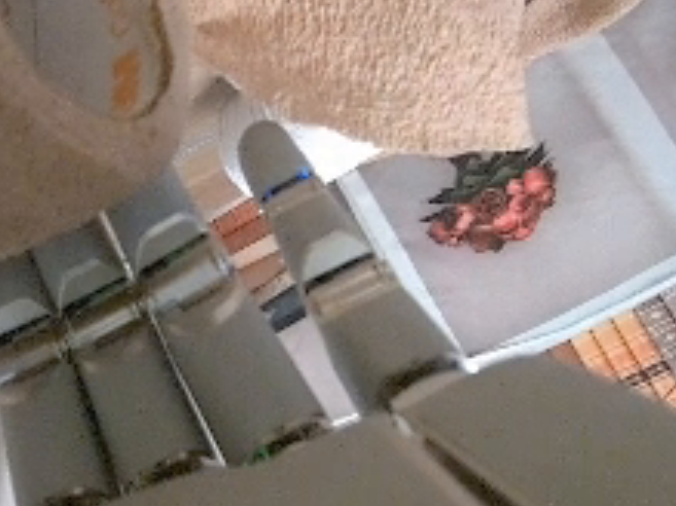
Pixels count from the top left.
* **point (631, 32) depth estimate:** 62.4 centimetres.
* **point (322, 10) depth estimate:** 18.5 centimetres.
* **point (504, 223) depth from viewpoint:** 62.6 centimetres.
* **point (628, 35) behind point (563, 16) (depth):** 19.3 centimetres.
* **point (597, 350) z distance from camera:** 62.3 centimetres.
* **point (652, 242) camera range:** 62.4 centimetres.
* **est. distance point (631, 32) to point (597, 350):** 21.5 centimetres.
